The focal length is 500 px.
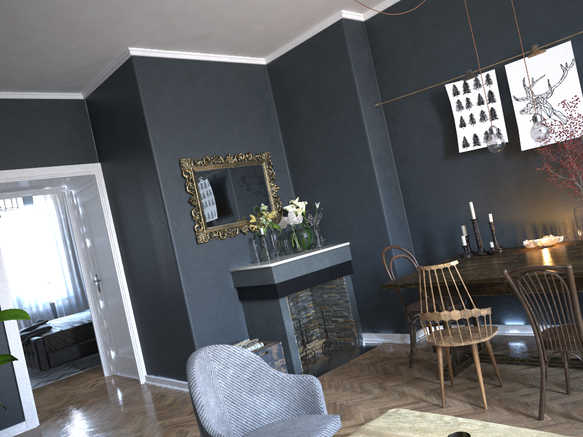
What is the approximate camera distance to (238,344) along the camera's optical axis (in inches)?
169

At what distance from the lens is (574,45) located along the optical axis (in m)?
3.45

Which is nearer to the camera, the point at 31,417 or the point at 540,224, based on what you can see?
the point at 540,224

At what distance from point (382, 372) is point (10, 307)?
3216mm

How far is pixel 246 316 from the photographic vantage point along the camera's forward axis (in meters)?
4.65

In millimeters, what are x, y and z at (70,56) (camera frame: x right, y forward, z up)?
(-1823, 4160, 1406)

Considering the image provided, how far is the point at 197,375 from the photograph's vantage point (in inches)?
79.9

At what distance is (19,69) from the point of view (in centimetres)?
420

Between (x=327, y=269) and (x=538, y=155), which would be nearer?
(x=538, y=155)

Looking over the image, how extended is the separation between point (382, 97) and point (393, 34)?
543 millimetres

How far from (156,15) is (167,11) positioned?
0.09 m

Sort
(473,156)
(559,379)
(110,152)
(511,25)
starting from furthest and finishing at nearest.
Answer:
(110,152) > (473,156) > (511,25) > (559,379)

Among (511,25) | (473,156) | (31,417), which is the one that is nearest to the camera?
(511,25)

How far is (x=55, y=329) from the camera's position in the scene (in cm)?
650

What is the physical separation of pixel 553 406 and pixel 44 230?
8597 mm

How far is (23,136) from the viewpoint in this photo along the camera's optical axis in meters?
4.70

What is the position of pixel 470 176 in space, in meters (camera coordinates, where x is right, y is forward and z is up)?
(1.47, 4.16, 0.42)

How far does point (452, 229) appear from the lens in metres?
4.35

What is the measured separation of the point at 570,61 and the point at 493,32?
66 cm

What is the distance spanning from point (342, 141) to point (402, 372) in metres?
2.13

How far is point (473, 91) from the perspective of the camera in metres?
3.92

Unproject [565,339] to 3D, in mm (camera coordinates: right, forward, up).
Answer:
(1330, 2455, -552)
